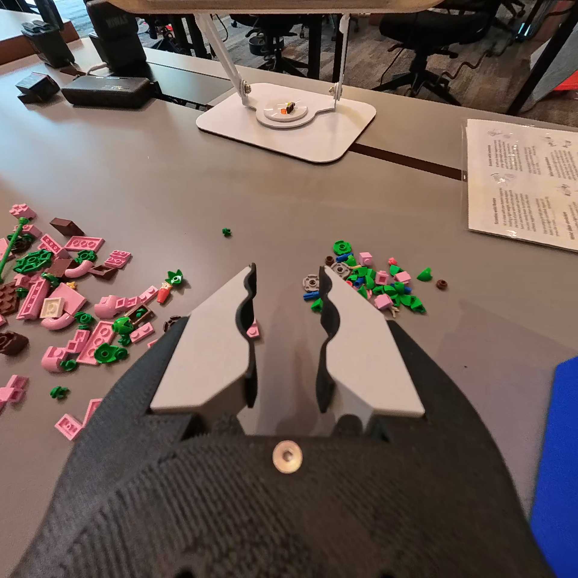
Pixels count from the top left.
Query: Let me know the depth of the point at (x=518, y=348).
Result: 16.8 cm from the camera.
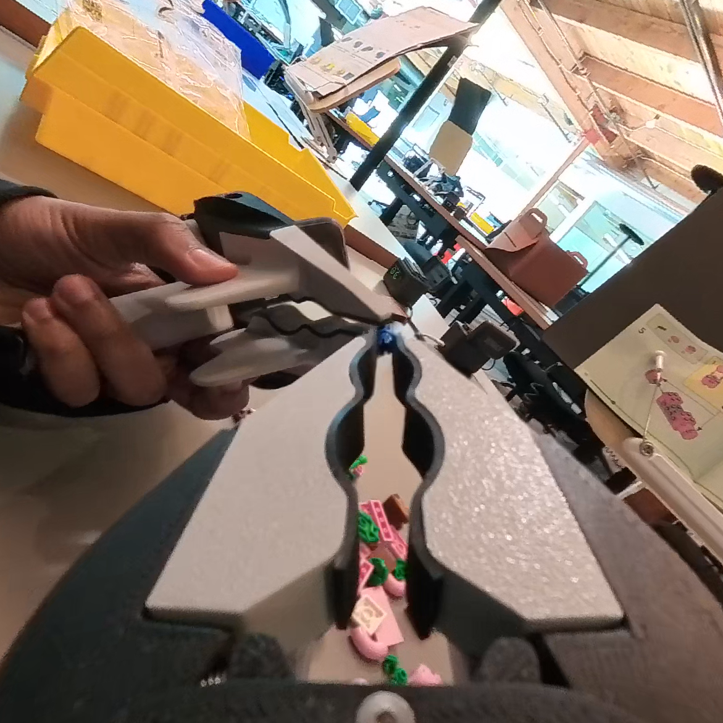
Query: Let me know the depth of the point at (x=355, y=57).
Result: 128.2 cm from the camera.
